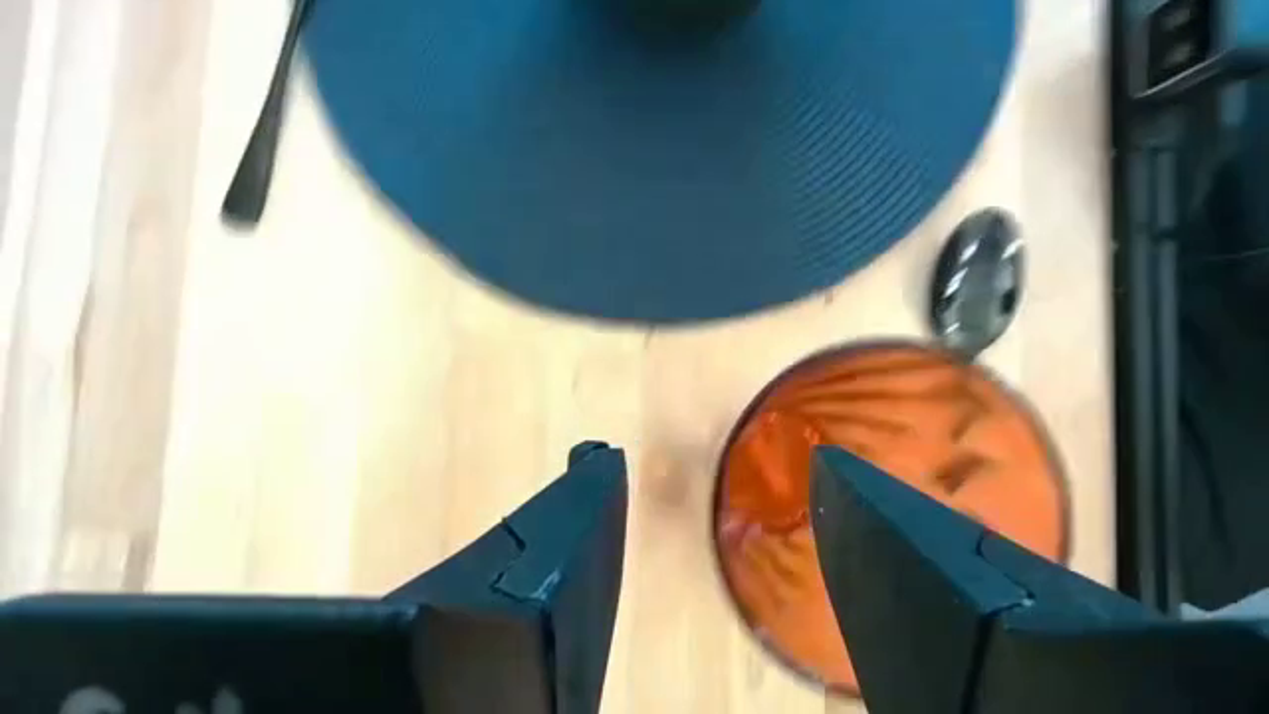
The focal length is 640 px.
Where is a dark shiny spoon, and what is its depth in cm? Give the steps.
Position in the image: (976, 290)
Endpoints: (934, 274), (1020, 291)
Apparent span = sqrt((1020 - 934)^2 + (291 - 274)^2) = 88 px
True span ≈ 4.3 cm
Distance from the camera = focal length * true span / apparent span = 640 * 4.3 / 88 = 31.3 cm
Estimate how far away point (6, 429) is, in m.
0.32
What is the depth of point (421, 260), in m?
0.33
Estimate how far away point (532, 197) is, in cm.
33.2
